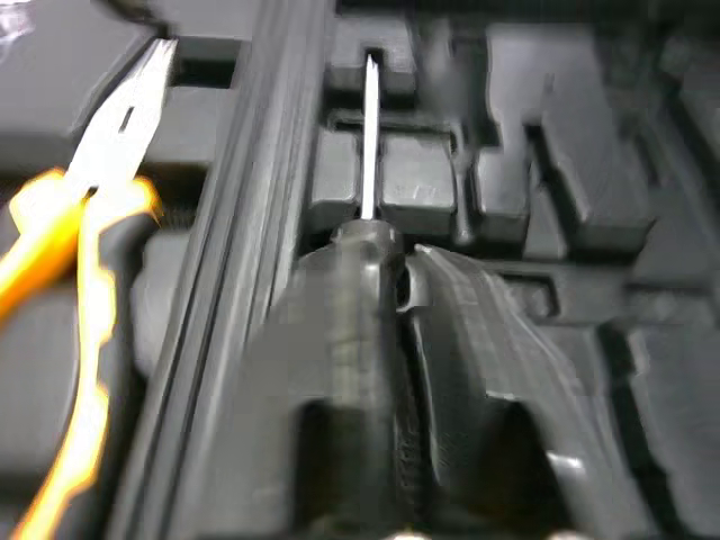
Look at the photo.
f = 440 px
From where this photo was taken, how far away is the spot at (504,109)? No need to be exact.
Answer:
15 centimetres
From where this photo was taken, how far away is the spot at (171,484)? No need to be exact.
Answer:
8 centimetres
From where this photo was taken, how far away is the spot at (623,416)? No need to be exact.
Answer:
10 centimetres
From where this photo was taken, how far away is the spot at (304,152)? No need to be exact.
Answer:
12 centimetres
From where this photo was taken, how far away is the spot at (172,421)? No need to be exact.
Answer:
9 centimetres
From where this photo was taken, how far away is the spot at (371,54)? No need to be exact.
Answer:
16 centimetres
